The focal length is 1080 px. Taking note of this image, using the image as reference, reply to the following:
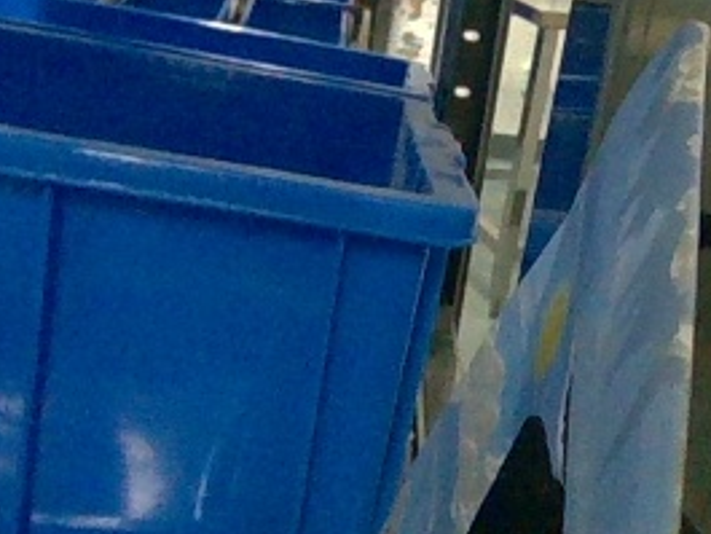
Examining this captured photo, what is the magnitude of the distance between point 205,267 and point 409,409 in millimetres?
98

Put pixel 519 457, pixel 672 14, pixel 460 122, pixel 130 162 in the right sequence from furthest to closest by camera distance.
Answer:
1. pixel 460 122
2. pixel 130 162
3. pixel 672 14
4. pixel 519 457

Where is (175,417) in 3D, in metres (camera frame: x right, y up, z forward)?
(-0.064, -0.054, 0.405)

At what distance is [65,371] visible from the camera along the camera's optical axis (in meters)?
0.399

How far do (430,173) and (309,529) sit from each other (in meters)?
0.145

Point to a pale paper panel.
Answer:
[631,312]

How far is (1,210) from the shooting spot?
380 millimetres

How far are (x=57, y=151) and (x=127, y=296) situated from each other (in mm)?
57

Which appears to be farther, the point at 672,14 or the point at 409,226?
the point at 409,226

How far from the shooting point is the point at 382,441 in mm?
409

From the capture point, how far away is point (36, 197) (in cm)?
37.8

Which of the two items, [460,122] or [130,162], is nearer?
[130,162]

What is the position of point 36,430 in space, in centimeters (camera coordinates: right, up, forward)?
(-11.3, -5.8, 40.5)

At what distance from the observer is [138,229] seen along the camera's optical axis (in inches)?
15.03

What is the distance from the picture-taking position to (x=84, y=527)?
0.417 meters

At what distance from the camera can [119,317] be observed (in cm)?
39.3

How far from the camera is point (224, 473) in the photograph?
16.18 inches

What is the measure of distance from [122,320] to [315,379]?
71 millimetres
